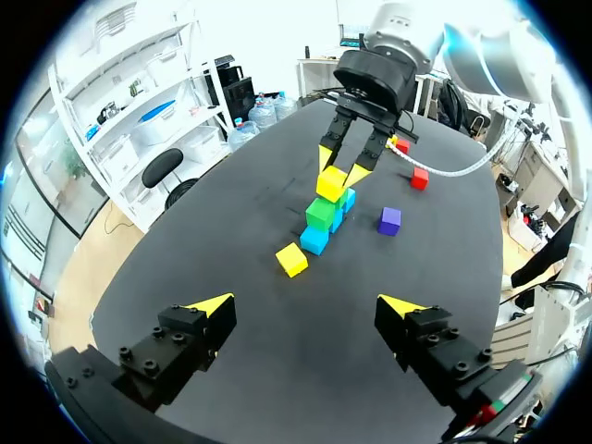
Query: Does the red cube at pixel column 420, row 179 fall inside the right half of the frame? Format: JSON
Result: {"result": "yes"}
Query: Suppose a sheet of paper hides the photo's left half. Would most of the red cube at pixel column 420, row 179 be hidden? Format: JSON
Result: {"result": "no"}
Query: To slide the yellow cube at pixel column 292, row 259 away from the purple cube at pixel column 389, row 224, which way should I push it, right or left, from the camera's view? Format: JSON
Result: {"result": "left"}
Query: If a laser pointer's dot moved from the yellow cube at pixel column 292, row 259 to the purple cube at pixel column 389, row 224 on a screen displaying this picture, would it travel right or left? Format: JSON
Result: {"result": "right"}
